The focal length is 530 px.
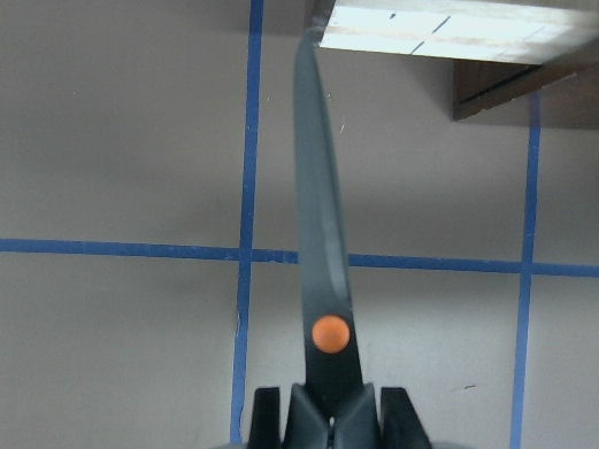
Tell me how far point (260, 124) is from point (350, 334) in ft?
0.956

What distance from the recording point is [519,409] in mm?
458

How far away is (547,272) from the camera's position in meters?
0.458

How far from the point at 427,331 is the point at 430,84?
0.204 metres

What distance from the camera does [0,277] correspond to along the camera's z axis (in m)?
0.393

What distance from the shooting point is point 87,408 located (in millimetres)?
406

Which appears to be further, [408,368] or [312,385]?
[408,368]

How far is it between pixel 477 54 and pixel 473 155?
142mm

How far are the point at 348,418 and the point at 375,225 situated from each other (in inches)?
11.62

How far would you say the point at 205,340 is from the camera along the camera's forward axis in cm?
41.7

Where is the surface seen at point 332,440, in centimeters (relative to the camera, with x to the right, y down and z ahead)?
(0.9, 6.1, 14.9)

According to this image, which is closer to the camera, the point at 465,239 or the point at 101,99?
the point at 101,99

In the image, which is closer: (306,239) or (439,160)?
(306,239)

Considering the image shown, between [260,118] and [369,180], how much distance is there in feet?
0.331

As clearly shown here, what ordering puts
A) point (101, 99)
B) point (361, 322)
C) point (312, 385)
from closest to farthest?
point (312, 385) → point (101, 99) → point (361, 322)

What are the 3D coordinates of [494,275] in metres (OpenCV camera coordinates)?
(0.165, 0.043, 0.451)

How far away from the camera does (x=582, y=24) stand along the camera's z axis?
26.4 cm

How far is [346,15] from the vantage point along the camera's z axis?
0.272 metres

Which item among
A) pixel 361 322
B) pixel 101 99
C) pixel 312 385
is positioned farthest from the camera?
pixel 361 322

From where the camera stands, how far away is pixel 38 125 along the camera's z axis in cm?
39.4

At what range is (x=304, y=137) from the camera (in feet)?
0.524

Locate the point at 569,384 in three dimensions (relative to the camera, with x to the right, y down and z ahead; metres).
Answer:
(0.235, 0.139, 0.465)

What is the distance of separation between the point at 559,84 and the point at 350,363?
0.238 metres
